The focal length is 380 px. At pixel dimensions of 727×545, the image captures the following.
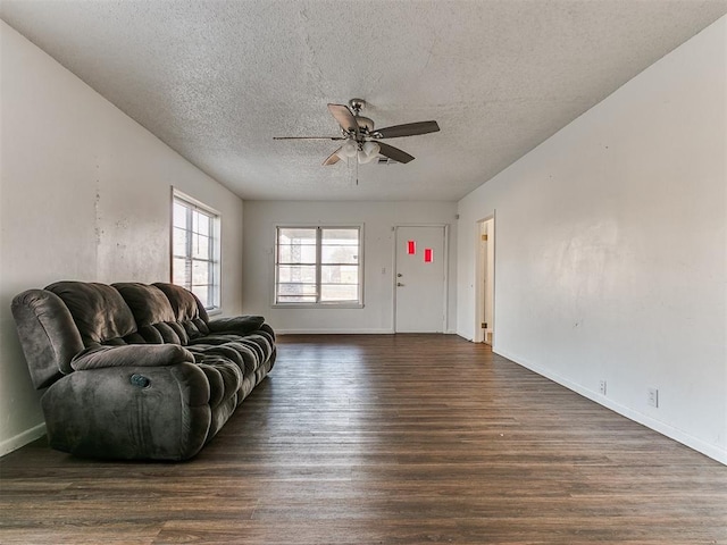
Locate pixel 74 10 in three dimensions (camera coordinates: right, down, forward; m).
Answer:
(-1.59, -1.44, 2.07)

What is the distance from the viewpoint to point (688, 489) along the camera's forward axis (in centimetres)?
188

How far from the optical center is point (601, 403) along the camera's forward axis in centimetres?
310

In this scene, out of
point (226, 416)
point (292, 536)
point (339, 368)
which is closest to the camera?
point (292, 536)

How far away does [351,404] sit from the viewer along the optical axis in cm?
312

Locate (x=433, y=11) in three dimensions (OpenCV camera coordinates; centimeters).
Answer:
(38, -142, 205)

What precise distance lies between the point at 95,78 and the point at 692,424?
4.69 m

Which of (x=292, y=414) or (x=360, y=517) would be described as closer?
(x=360, y=517)

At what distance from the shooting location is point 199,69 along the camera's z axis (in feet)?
8.66

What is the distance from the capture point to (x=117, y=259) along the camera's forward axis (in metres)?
3.32

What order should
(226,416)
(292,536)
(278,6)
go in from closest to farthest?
1. (292,536)
2. (278,6)
3. (226,416)

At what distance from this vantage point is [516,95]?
3021mm

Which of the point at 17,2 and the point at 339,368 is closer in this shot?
the point at 17,2

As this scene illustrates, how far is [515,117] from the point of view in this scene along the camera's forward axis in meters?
3.44

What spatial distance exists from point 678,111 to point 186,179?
15.8 ft

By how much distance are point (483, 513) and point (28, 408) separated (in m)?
2.79

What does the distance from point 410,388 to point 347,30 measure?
2.94 metres

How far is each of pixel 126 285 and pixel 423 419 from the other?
2568 millimetres

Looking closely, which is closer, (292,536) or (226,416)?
(292,536)

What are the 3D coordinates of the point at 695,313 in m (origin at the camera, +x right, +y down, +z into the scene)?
(2.03, 0.25, 2.30)

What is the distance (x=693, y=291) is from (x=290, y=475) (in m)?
2.63

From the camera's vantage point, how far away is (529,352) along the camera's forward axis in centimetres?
438

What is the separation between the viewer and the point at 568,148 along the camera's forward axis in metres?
3.64
